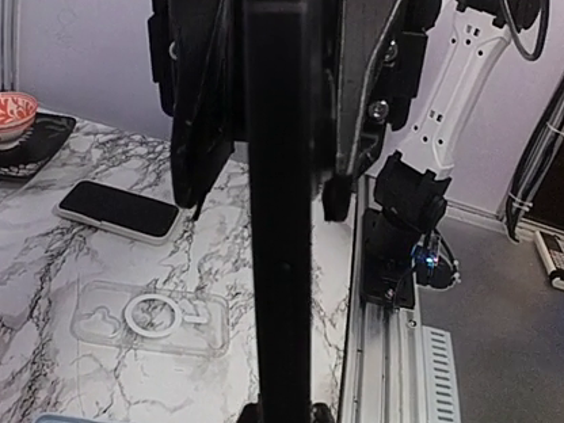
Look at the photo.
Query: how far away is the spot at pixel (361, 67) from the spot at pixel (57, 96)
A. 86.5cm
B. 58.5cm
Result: A. 86.5cm
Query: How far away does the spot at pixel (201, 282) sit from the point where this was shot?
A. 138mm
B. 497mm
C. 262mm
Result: B. 497mm
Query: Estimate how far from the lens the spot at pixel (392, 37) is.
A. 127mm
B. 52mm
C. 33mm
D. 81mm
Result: A. 127mm
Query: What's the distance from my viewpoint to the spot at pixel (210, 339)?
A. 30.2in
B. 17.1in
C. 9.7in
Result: B. 17.1in
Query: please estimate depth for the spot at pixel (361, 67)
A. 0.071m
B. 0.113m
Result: B. 0.113m
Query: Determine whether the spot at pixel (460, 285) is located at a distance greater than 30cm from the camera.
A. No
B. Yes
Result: B. Yes
